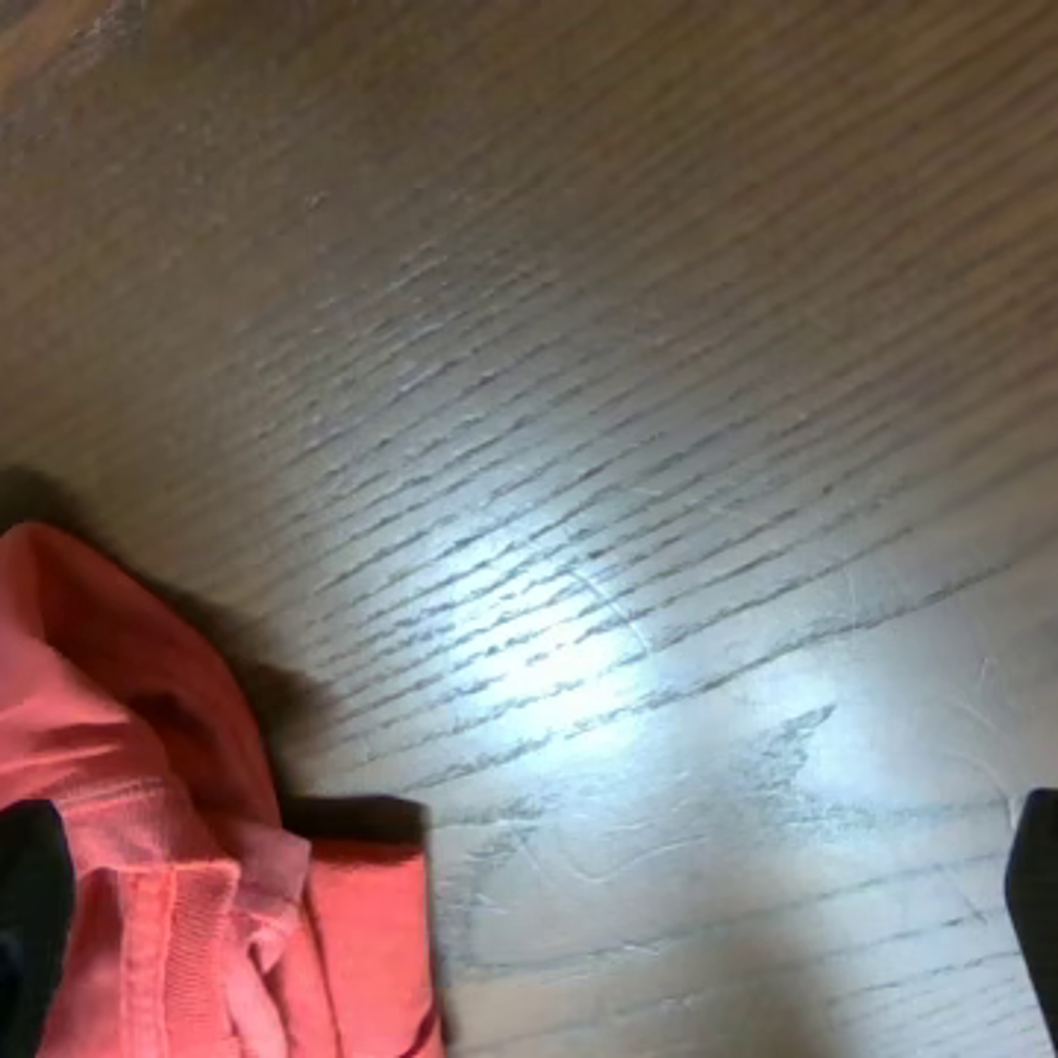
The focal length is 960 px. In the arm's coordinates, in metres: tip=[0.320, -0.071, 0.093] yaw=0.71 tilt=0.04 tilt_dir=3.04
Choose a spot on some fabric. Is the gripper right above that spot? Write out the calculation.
Fabric: at (42, 689)
Going straight down, the gripper lands at: (550, 495)
Offset right in the picture ≈ -0.095 m
Offset up in the picture ≈ -0.029 m
Picture right, in the arm's axes = (cos(yaw), sin(yaw)) = (cos(0.71), sin(0.71)) = (0.758, 0.652)
Picture up, in the arm's axes = (-sin(yaw), cos(yaw)) = (-0.652, 0.758)
Move = offset right * picture right + offset up * picture up = -0.095 * (0.758, 0.652) + (-0.029) * (-0.652, 0.758) = (-0.053, -0.084) m
Goal = tip + move = (0.320, -0.071) + (-0.053, -0.084) = (0.267, -0.155) m
Distance to move = sqrt((-0.053)^2 + (-0.084)^2) = 0.099 m
Lined up (within 0.02 m)? 0.099 >= 0.02, so no
